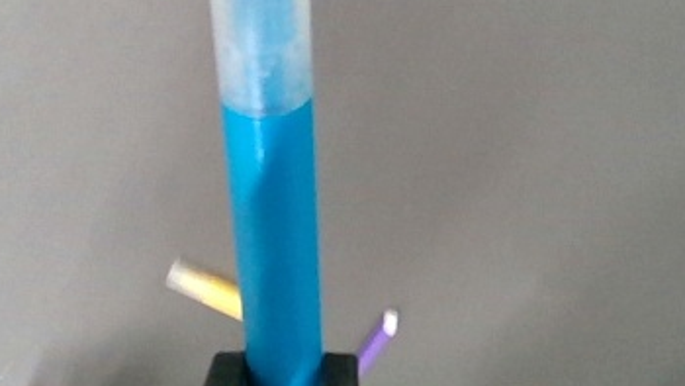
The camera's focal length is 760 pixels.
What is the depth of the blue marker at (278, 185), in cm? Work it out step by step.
True span ≈ 1.5 cm
Edges: (230, 190), (315, 182)
Span in the image = √((315 − 230)² + (190 − 182)²) = 85 px
Distance from the camera = focal length × true span / span in the image = 760 × 1.5 / 85 = 13.4 cm
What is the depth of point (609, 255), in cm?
72.2
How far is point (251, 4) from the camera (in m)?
0.113
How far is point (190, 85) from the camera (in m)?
0.538
